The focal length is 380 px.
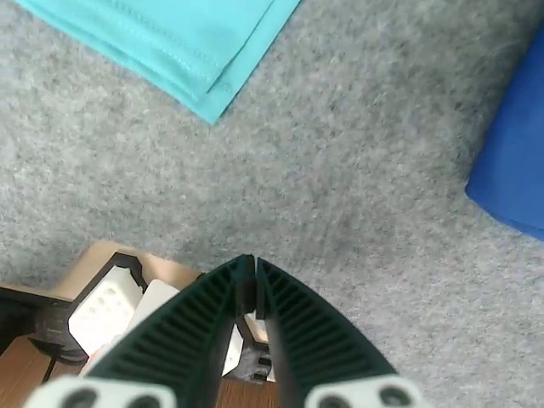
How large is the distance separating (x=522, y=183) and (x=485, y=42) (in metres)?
0.061

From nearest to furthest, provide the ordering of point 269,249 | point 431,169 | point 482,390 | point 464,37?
point 464,37
point 431,169
point 269,249
point 482,390

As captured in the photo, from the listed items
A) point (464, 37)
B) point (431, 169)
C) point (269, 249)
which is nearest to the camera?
point (464, 37)

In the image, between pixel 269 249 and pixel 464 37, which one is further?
pixel 269 249

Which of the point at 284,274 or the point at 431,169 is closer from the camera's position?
the point at 284,274

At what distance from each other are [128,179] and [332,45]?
0.405ft

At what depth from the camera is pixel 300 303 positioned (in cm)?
10.8

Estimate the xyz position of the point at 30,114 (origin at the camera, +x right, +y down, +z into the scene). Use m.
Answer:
(-0.124, -0.045, 0.191)

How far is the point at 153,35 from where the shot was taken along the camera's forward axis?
0.169 meters

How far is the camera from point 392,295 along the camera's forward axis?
230 millimetres

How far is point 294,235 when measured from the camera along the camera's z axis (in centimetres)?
21.4

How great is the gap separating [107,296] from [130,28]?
14.8 centimetres

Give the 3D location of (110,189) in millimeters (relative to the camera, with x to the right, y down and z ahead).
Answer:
(-92, -8, 208)

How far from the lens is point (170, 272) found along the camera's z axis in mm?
234

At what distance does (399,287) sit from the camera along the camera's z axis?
0.743 feet

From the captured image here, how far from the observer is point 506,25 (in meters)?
0.157

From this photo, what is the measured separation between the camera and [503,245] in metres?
0.209

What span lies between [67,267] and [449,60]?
24.0 cm

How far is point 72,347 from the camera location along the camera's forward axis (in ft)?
0.910

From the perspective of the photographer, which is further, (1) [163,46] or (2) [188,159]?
(2) [188,159]

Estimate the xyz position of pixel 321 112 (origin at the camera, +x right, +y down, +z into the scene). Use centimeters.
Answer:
(2.0, -4.3, 18.0)

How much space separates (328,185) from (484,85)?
0.083 meters

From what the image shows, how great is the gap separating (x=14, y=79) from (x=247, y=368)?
8.76 inches
